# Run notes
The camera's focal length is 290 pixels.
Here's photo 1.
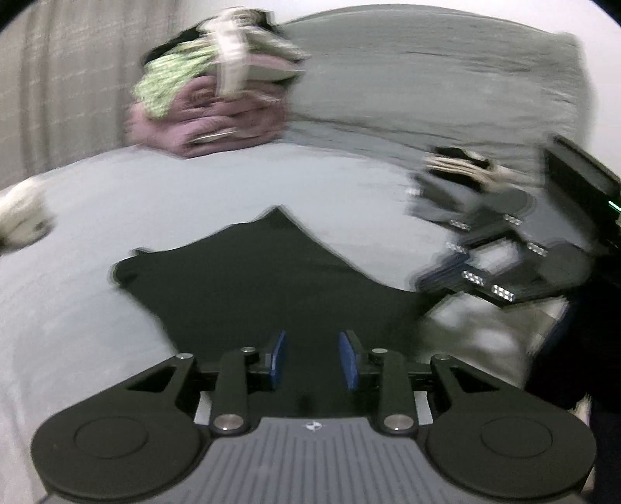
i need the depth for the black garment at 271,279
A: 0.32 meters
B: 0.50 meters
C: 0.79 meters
A
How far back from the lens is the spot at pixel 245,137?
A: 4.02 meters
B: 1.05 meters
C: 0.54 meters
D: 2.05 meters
B
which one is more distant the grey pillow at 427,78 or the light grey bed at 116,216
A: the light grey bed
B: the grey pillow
B
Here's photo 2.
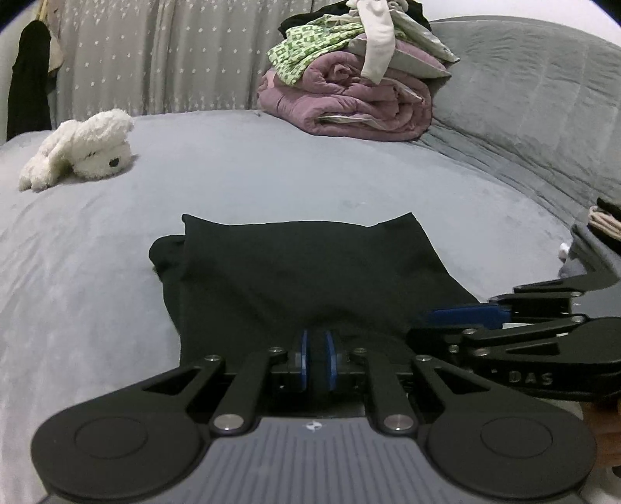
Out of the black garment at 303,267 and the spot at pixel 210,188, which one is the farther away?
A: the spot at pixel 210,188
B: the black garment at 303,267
A
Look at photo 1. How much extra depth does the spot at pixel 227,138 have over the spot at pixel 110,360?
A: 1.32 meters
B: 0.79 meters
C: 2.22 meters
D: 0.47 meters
B
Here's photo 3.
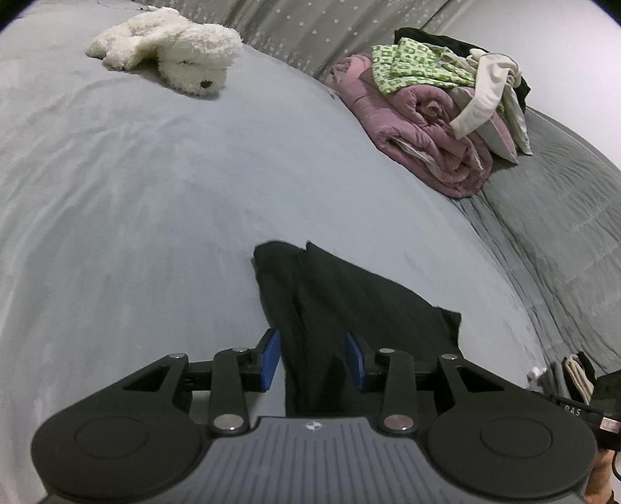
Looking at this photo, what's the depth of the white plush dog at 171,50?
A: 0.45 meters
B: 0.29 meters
B
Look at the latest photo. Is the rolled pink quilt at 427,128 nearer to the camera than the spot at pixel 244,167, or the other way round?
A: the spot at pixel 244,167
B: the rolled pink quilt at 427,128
A
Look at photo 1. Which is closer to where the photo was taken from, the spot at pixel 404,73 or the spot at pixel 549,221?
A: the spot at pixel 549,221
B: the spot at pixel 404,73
A
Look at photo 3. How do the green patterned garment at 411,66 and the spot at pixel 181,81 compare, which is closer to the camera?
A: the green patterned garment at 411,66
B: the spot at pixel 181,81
B
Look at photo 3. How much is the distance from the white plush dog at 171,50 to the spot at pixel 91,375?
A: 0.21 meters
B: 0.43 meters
B
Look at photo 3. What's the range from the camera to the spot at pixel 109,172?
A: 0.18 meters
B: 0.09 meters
A
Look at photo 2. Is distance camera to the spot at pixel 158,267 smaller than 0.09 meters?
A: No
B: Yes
A
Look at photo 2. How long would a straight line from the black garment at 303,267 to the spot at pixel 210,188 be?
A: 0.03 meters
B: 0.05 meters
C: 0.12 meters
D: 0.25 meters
D
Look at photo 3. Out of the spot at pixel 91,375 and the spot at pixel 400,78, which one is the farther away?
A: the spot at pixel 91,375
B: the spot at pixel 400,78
B
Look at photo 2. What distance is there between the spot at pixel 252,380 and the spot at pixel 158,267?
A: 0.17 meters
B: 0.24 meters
A
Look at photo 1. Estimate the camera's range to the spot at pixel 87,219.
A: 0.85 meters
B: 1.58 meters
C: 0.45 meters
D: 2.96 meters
C
